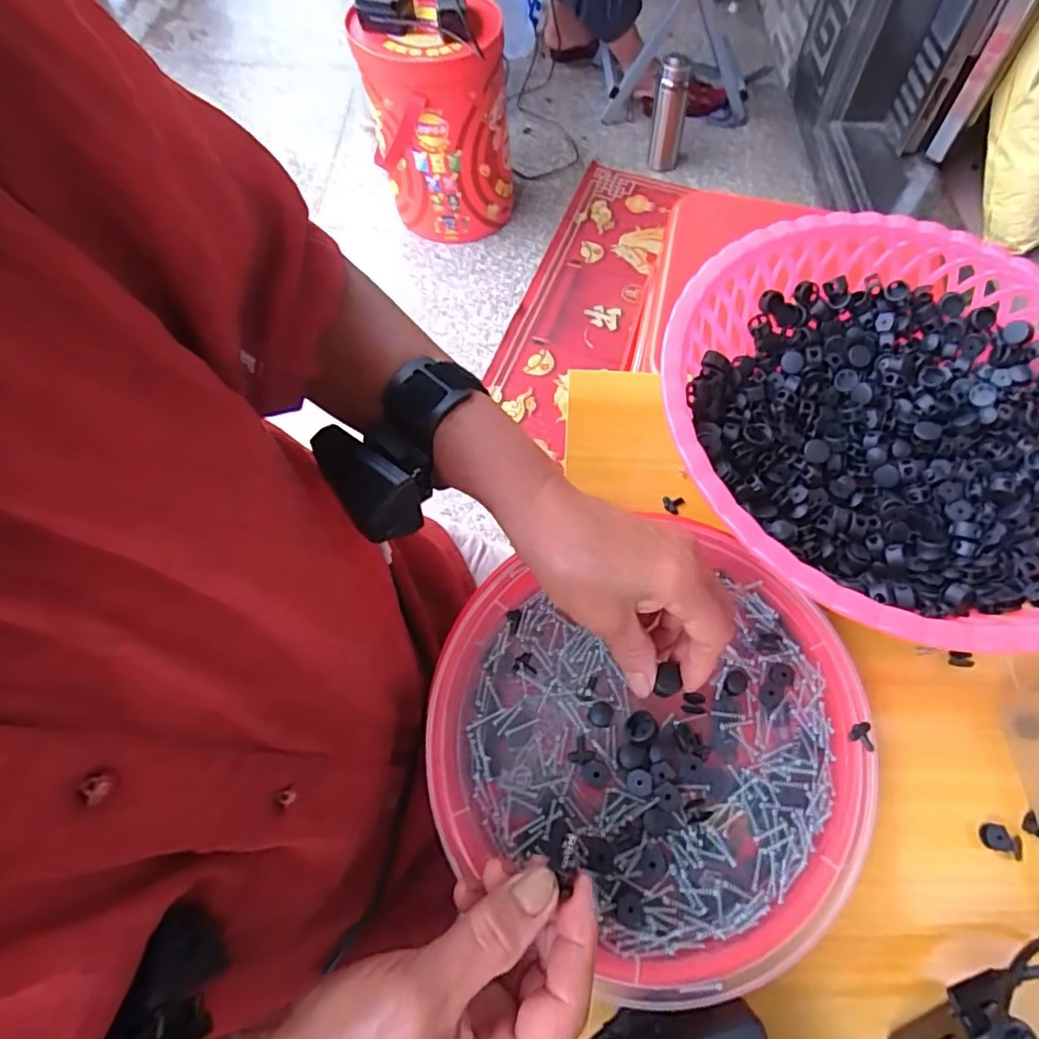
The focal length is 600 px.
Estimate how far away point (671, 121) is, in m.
1.311
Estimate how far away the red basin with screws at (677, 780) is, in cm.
33.1
